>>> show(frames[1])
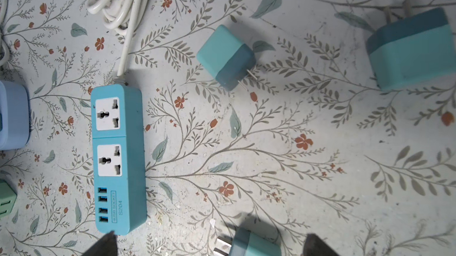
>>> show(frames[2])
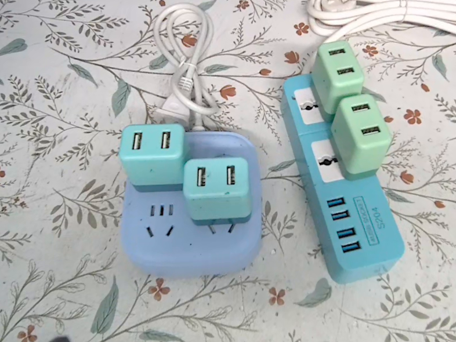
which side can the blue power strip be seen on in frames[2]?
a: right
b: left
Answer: a
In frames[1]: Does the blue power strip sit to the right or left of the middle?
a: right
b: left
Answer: b
